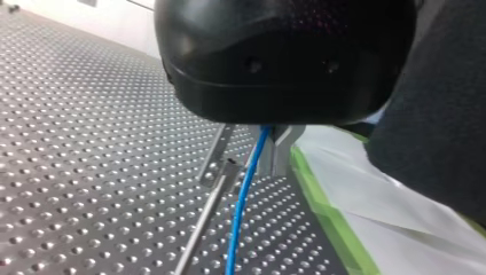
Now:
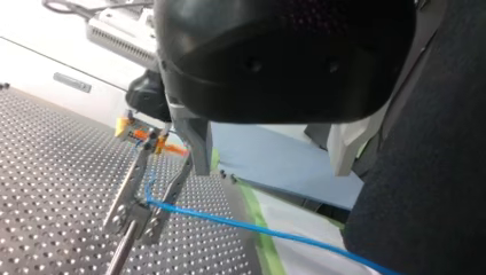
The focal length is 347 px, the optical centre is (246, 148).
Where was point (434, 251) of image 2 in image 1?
[459, 163]
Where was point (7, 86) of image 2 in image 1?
[17, 8]
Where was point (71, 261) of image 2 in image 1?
[138, 197]
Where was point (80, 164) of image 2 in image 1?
[115, 94]
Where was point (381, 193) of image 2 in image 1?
[408, 107]
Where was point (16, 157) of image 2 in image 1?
[54, 92]
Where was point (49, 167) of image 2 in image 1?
[88, 101]
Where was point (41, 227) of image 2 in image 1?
[101, 165]
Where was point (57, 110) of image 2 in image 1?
[74, 33]
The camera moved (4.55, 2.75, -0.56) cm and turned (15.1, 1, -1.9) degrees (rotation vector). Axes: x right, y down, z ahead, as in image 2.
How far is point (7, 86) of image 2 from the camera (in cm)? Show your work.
Match in image 1: (17, 8)
Lens distortion: small
With the camera's turn undone = (17, 8) rotated by (-15.1, -1, 1.9) degrees = (27, 98)
Shift in x = 27 - 7 = 20 px
Pixels from centre = 27 - 246 = -219 px
Depth = (focal length × move right - pixels from centre × move ahead) / shift = (347 × 4.55 - (-219) × (-0.56)) / 20 = (1578.85 - 122.64) / 20 = 1456.21 / 20 = 72.8 cm
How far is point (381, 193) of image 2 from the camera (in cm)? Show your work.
Match in image 1: (408, 107)
Lens distortion: small
With the camera's turn undone = (408, 107) rotated by (-15.1, -1, 1.9) degrees = (401, 204)
Shift in x = 401 - 381 = 20 px
Pixels from centre = 401 - 246 = 155 px
Depth = (focal length × move right - pixels from centre × move ahead) / shift = (347 × 4.55 - 155 × (-0.56)) / 20 = (1578.85 - (-86.8)) / 20 = 1665.65 / 20 = 83.3 cm
